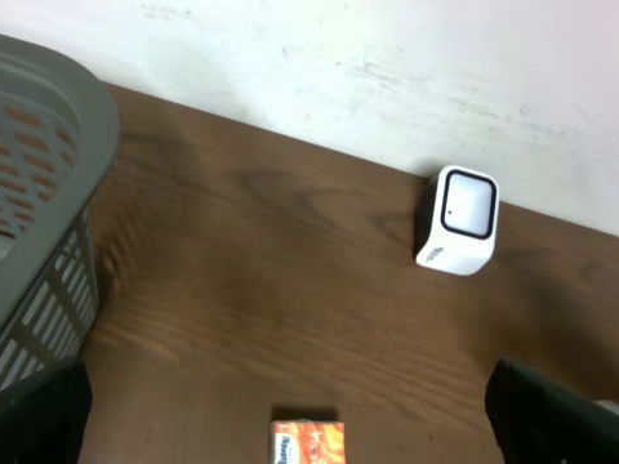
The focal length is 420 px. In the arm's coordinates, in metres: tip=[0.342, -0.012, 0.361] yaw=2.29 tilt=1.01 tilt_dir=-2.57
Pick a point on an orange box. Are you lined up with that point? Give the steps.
Orange box: at (310, 442)
Spot straight below the gripper: (194, 457)
Error right in the picture: about 0.106 m
Error up in the picture: about 0.013 m
Picture right, in the arm's axes = (cos(yaw), sin(yaw)) = (cos(2.29), sin(2.29)) = (-0.659, 0.752)
Picture up, in the arm's axes = (-sin(yaw), cos(yaw)) = (-0.752, -0.659)
Move = error right * picture right + error up * picture up = 0.106 * (-0.659, 0.752) + 0.013 * (-0.752, -0.659) = (-0.080, 0.071) m
Goal = tip + move = (0.342, -0.012) + (-0.080, 0.071) = (0.262, 0.059) m
Length of the move = sqrt((-0.080)^2 + 0.071^2) = 0.107 m
Lined up (within 0.02 m)? 0.107 >= 0.02, so no
